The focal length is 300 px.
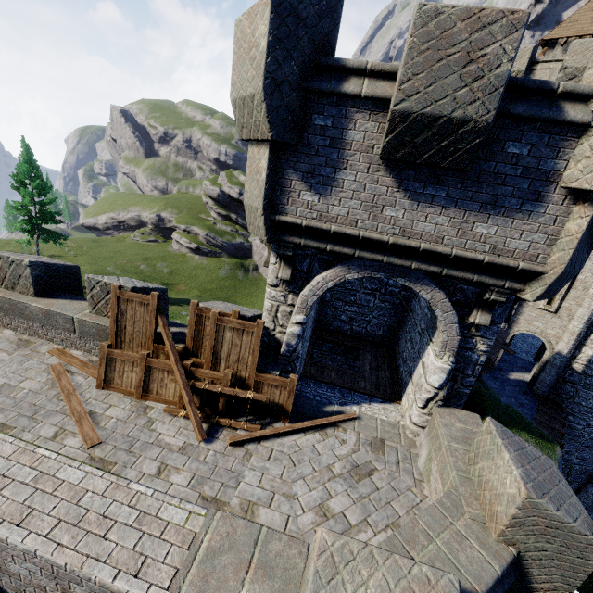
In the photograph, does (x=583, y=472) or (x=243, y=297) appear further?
(x=243, y=297)

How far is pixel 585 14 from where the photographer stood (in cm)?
2262

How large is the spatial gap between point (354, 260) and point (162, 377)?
4.91m

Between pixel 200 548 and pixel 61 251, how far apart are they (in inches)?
2276

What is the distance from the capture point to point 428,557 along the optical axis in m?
3.76

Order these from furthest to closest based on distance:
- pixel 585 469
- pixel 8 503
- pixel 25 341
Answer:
pixel 585 469 → pixel 25 341 → pixel 8 503

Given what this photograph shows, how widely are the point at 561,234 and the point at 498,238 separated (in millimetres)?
866

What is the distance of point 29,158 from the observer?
31016 millimetres

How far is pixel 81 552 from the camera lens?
3.27 m

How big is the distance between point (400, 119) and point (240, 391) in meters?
5.71

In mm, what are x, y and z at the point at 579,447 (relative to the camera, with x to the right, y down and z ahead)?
(15723, 8415, 16469)

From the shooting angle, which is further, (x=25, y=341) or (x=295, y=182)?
(x=25, y=341)

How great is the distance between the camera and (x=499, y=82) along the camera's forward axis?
3.83m

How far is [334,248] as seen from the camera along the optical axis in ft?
18.5

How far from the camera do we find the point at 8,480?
12.5 feet

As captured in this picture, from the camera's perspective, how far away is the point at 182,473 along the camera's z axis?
5297 mm

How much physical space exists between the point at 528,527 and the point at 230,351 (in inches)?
219

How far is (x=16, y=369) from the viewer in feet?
22.7

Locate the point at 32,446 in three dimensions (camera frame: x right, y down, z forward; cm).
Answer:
(-381, 216, 428)

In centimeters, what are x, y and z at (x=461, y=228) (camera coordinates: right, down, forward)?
(277, -114, 497)

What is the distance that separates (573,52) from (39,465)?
86.0ft

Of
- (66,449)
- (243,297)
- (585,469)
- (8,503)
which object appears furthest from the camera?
(243,297)

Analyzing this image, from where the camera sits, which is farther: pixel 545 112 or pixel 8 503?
pixel 545 112
